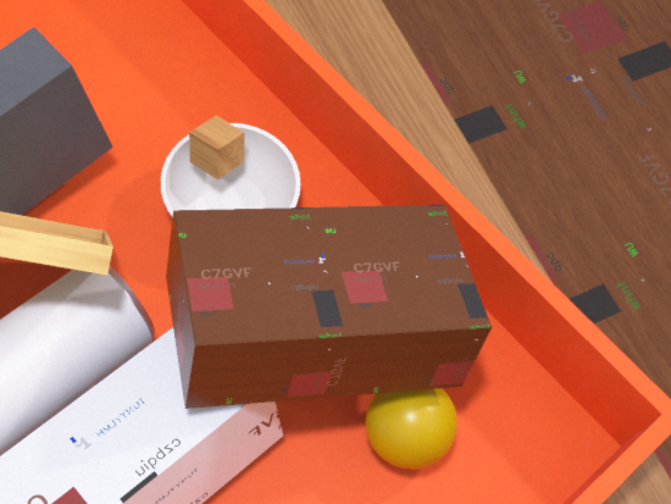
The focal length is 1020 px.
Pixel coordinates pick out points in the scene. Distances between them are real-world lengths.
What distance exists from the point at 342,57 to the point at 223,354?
1.101ft

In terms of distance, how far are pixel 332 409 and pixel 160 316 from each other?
0.130 meters

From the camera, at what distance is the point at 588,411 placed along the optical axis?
0.672 metres

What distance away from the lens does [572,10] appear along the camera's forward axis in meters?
1.649

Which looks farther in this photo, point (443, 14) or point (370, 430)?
point (443, 14)

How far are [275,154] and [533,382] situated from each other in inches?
9.26

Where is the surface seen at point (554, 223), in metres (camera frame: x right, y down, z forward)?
(0.318, -0.041, 1.472)

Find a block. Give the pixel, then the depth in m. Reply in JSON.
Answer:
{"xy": [216, 147], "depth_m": 0.669}

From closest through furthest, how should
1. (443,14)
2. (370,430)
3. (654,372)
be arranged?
(370,430) → (654,372) → (443,14)

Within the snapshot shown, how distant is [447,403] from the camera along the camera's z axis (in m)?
0.618

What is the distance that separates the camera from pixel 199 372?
0.533 meters

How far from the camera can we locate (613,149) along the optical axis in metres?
1.537

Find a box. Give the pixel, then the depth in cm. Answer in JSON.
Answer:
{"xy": [93, 491], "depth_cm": 54.8}

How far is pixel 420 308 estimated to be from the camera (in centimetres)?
55.9

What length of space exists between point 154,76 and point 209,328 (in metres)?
0.300

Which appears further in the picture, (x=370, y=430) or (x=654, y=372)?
(x=654, y=372)

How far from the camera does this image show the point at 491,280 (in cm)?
66.9

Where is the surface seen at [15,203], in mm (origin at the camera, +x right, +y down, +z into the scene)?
(-207, -31, 660)

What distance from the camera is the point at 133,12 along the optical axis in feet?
2.570

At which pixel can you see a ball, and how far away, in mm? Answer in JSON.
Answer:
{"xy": [411, 426], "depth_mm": 603}
